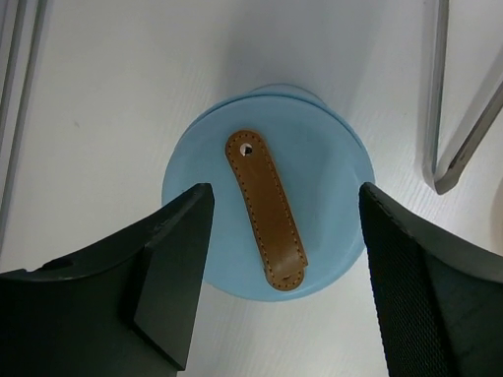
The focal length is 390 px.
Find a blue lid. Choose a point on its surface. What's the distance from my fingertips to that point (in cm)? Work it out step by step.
Where the fingertips would meet: pixel (283, 192), depth: about 14.9 cm
Blue lid: pixel (320, 157), depth: about 18.3 cm
Forward = object depth - fingertip depth = 18.3 - 14.9 = 3.4 cm
Right of the fingertips: about 1.8 cm
Down from the fingertips: about -1.2 cm
Total distance = sqrt(forward^2 + right^2 + down^2) = sqrt(3.4^2 + 1.8^2 + (-1.2)^2) = 4.0 cm
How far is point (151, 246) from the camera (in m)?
0.087
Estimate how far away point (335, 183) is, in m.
0.185
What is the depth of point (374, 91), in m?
0.333
